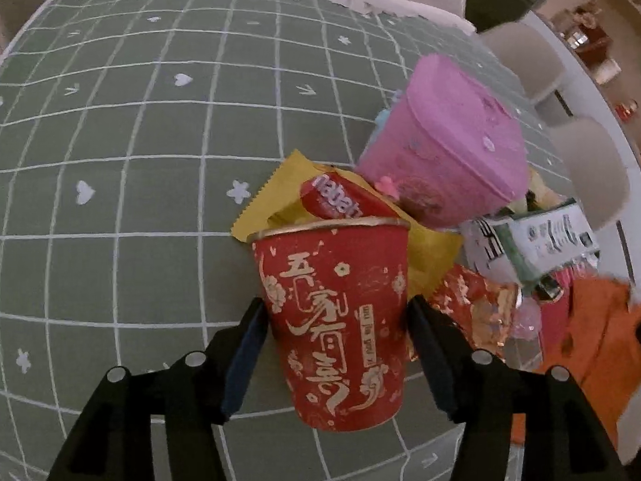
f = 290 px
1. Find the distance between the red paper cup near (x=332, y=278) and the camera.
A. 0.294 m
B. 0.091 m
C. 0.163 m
B.
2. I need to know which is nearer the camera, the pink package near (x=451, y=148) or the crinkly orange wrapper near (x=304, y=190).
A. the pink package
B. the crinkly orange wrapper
A.
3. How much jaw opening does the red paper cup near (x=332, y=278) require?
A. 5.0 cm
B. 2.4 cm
A.
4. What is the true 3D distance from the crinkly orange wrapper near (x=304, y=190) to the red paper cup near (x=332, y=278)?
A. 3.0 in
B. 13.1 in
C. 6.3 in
A.
